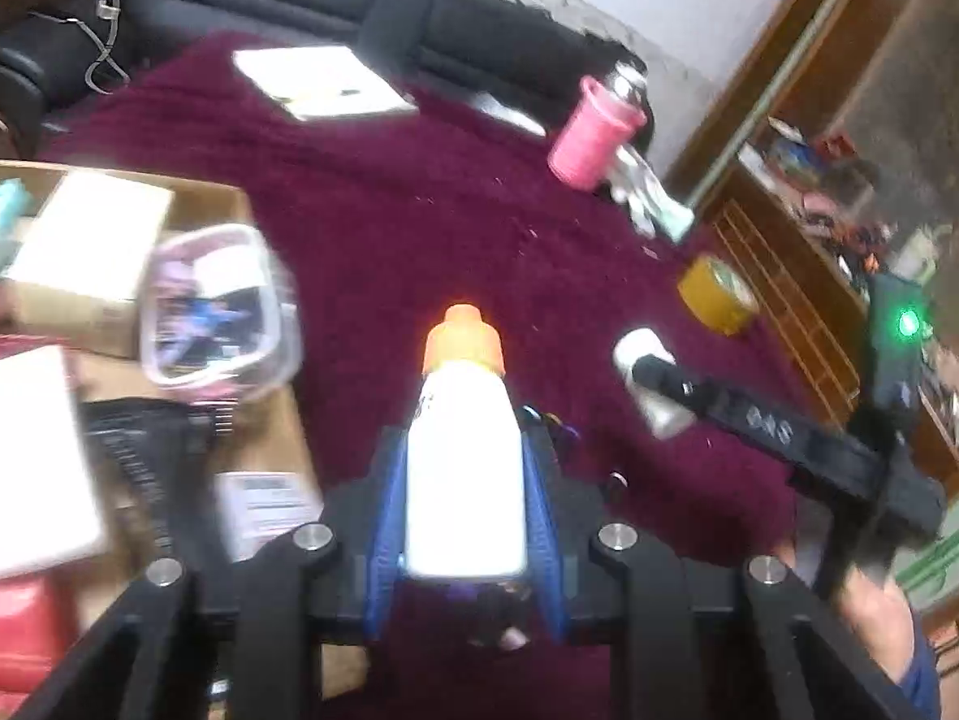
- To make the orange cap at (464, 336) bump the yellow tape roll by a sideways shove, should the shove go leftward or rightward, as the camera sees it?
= rightward
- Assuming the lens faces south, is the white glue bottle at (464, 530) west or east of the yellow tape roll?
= east
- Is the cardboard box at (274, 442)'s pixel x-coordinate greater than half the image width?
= no
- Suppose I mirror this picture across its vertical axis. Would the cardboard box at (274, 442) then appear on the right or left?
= right
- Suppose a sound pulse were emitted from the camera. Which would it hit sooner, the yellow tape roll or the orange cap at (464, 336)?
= the orange cap
